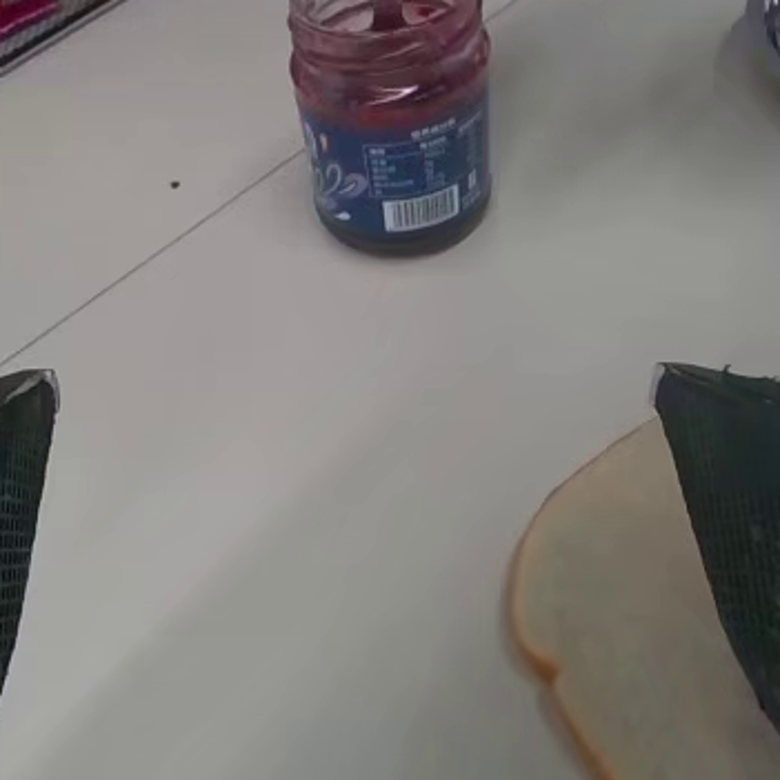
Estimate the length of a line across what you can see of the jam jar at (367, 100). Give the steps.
True span ≈ 5.4 cm
Edges: (297, 104), (486, 95)
Span in pixels = sqrt((486 - 297)^2 + (104 - 95)^2) = 189 px
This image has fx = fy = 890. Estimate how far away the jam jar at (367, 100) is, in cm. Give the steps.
Depth = focal length * true span / span in pixels = 890 * 5.4 / 189 = 25.4 cm
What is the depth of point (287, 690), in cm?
20.0
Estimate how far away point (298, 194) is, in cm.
31.7
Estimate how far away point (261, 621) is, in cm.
21.2
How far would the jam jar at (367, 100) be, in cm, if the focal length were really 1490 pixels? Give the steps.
Depth = focal length * true span / span in pixels = 1490 * 5.4 / 189 = 42.6 cm
